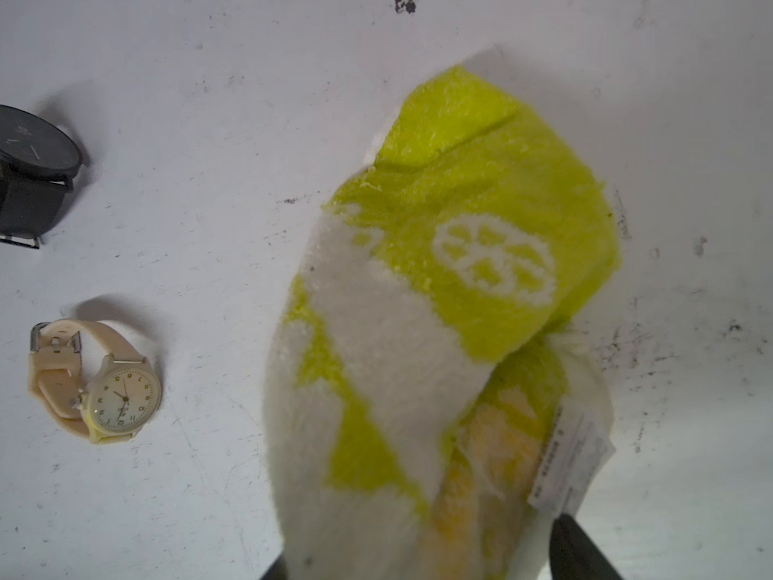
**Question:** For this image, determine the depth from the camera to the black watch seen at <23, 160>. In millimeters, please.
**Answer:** 179 mm

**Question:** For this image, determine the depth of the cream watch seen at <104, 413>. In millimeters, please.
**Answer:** 171 mm

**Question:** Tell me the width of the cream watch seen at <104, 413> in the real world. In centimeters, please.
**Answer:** 5.1 cm

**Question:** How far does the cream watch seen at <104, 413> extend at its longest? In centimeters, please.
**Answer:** 7.4 cm

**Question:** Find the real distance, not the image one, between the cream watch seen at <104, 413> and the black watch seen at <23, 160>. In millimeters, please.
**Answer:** 122 mm

